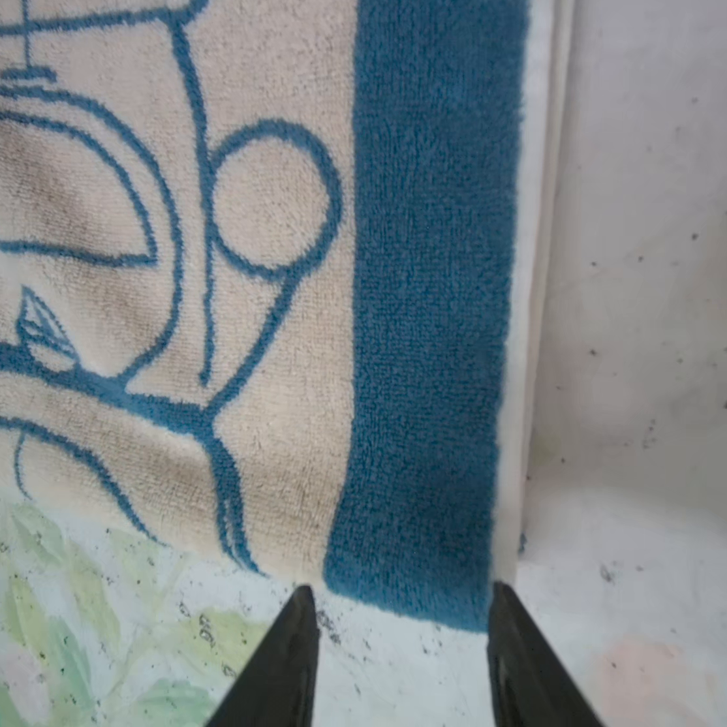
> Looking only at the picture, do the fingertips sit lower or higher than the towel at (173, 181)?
lower
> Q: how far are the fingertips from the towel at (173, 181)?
5.0 inches
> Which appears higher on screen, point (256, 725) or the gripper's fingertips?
the gripper's fingertips
